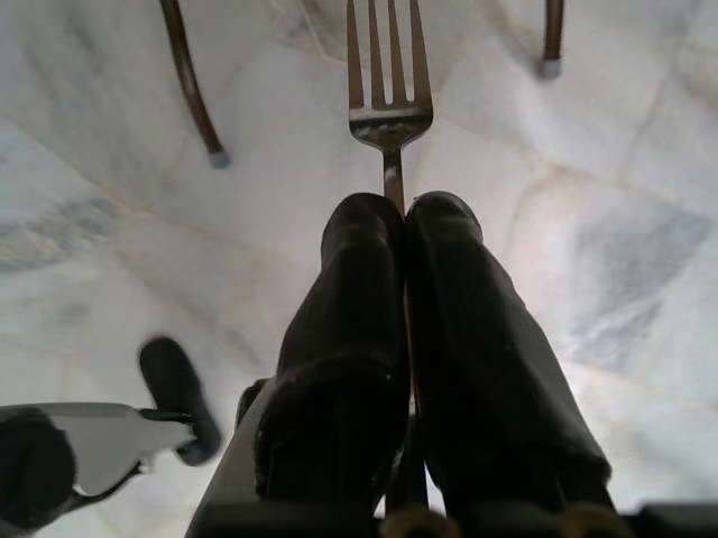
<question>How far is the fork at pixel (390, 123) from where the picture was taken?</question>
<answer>I'd say 11.7cm.</answer>
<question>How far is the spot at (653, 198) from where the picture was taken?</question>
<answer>I'd say 56.7cm.</answer>
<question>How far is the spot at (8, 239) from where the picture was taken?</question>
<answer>I'd say 62.7cm.</answer>
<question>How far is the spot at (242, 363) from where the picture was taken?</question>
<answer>I'd say 61.5cm.</answer>
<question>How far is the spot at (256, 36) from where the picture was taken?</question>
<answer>I'd say 58.6cm.</answer>
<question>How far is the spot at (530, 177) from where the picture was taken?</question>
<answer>I'd say 57.7cm.</answer>
